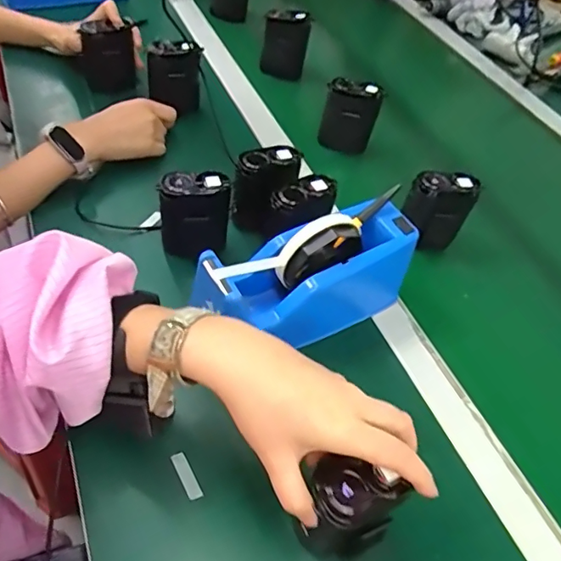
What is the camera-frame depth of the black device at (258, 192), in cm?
54.0
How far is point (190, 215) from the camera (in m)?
0.49
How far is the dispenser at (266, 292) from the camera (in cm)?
44.7
